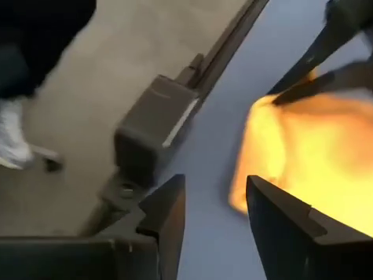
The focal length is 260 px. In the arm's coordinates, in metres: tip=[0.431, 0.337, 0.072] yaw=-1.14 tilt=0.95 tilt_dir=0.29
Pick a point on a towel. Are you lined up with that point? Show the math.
Towel: at (331, 149)
Spot straight below the gripper: (190, 222)
Gap right in the picture ≈ 0.114 m
Gap up in the picture ≈ 0.063 m
Picture right, in the arm's axes = (cos(yaw), sin(yaw)) = (cos(-1.14), sin(-1.14)) = (0.418, -0.909)
Picture up, in the arm's axes = (-sin(yaw), cos(yaw)) = (0.909, 0.418)
Move = gap right × picture right + gap up × picture up = 0.114 × (0.418, -0.909) + 0.063 × (0.909, 0.418) = (0.105, -0.077) m
New position = tip + move = (0.431, 0.337) + (0.105, -0.077) = (0.536, 0.260) m
Distance to move = √(0.105² + (-0.077)²) = 0.130 m
Lined up (within 0.02 m)? 0.130 ≥ 0.02, so no
